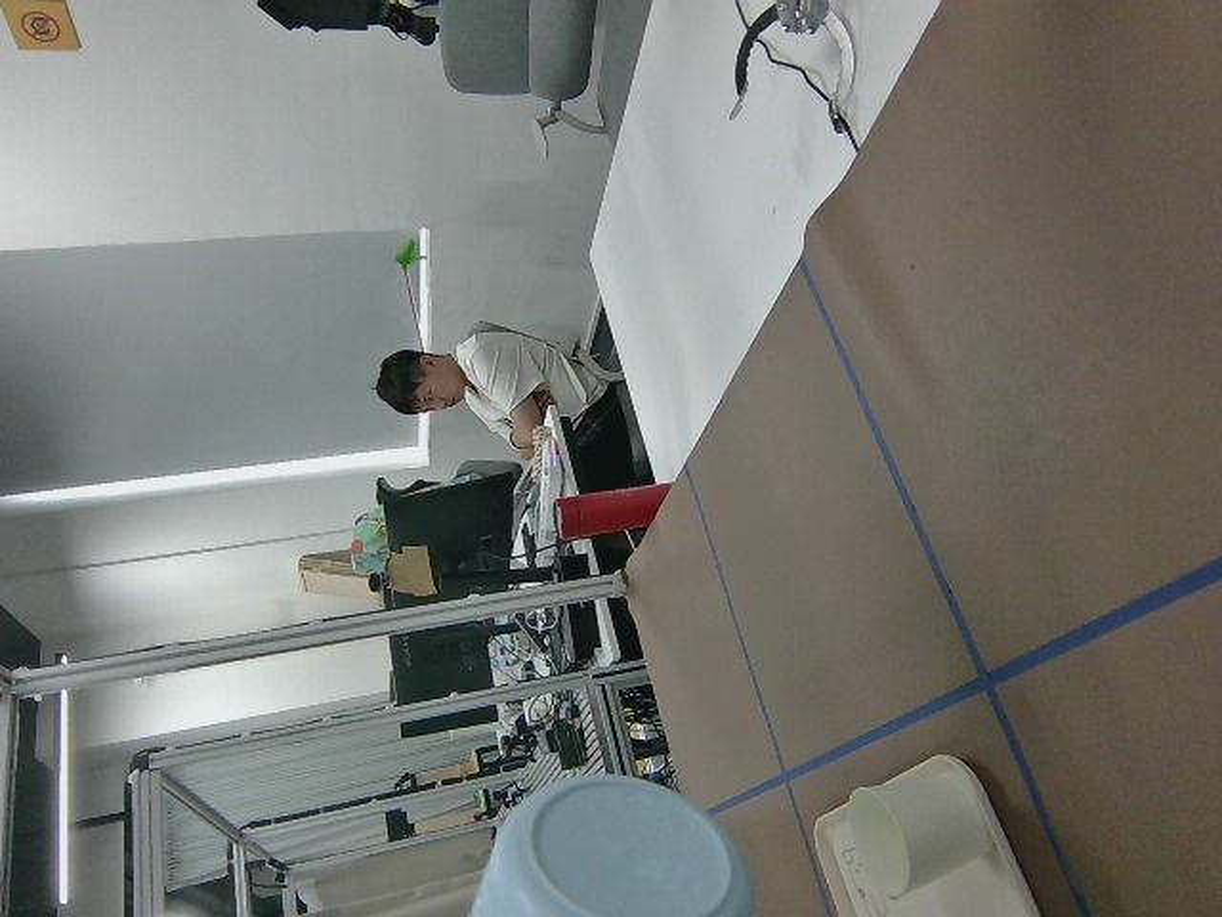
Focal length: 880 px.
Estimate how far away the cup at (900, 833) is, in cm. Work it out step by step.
True span ≈ 9.7 cm
Edges: (857, 850), (978, 804)
Span in pixels = √((978 - 857)² + (850 - 804)²) = 129 px
Distance = focal length × true span / span in pixels = 880 × 9.7 / 129 = 66.2 cm
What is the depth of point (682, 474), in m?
1.165
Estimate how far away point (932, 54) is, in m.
0.606
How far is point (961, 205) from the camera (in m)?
0.599
